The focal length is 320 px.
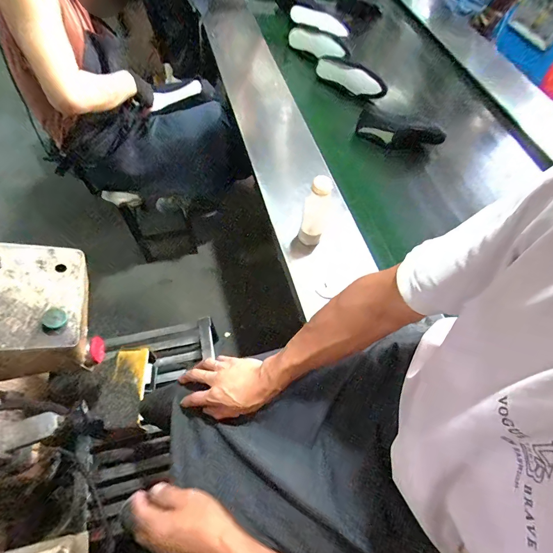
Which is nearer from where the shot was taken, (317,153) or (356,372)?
(356,372)

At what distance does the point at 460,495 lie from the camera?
34.8 cm

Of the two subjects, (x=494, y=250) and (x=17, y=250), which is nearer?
(x=494, y=250)

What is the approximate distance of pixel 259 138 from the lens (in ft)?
5.40

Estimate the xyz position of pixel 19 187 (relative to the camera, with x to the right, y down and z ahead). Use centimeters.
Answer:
(-142.0, -49.1, 175.3)

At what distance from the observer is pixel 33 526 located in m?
0.84

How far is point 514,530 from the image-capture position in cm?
25.9

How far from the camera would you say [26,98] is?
0.89m

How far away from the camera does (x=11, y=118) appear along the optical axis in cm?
157.8

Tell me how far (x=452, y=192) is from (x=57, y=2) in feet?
3.71

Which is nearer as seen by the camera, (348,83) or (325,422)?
(325,422)

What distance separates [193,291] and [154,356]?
1.827 ft

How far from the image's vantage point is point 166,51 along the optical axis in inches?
58.04

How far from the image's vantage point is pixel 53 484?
887mm

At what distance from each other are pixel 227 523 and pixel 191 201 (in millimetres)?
1110

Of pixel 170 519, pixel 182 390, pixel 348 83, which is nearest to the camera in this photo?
pixel 170 519

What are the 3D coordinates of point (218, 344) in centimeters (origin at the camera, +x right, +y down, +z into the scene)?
(-24.8, 29.0, 134.8)

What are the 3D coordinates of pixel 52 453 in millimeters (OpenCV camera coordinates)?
(-613, 485, 868)

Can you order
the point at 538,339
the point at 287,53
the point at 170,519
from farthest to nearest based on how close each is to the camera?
the point at 287,53, the point at 170,519, the point at 538,339

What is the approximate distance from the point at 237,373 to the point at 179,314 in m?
1.16

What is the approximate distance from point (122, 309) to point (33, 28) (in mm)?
1118

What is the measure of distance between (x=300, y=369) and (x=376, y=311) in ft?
0.51

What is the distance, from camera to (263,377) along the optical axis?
0.51m
